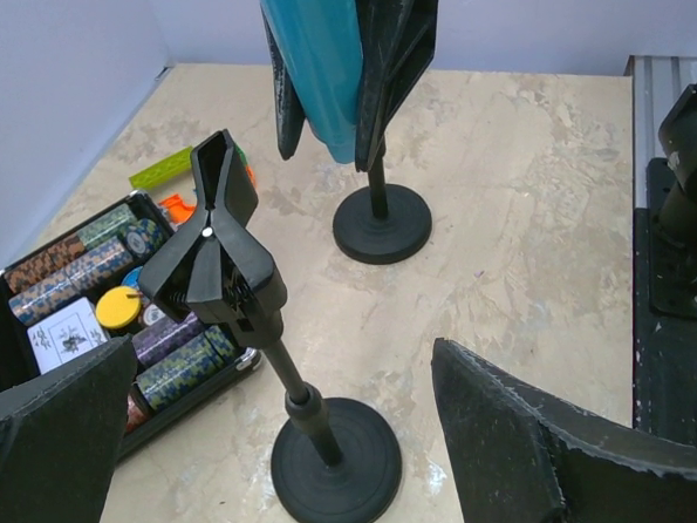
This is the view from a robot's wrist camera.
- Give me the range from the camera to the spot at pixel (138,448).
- Approximately 450 millimeters.
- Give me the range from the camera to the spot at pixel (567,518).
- Approximately 76 millimeters.
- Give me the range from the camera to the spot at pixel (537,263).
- Approximately 522 millimeters.
